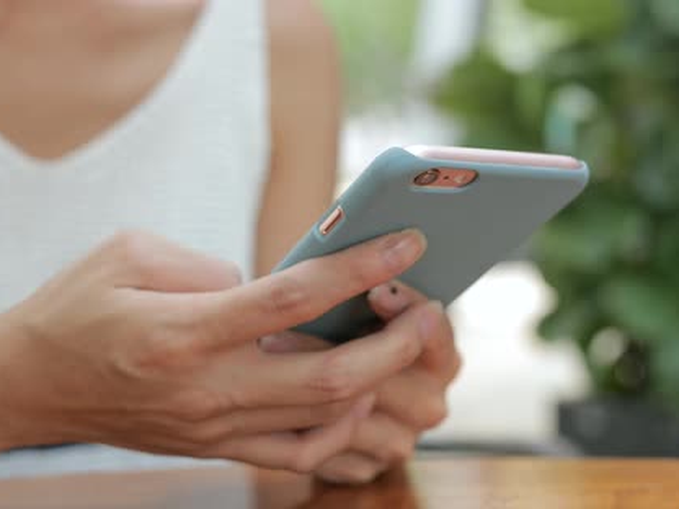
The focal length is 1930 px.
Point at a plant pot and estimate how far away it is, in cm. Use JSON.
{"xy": [668, 433], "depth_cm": 210.3}
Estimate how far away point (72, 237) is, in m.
0.957
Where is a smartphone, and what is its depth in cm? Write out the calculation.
Pixel: (444, 214)
Edges: (275, 269), (581, 162)
Size in the image = √((581 - 275)² + (269 - 162)²) = 324 px
Physical size ≈ 11.9 cm
Distance from the camera = focal length × physical size / size in the image = 1930 × 11.9 / 324 = 70.9 cm
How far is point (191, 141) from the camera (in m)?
1.000
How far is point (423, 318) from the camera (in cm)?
74.7
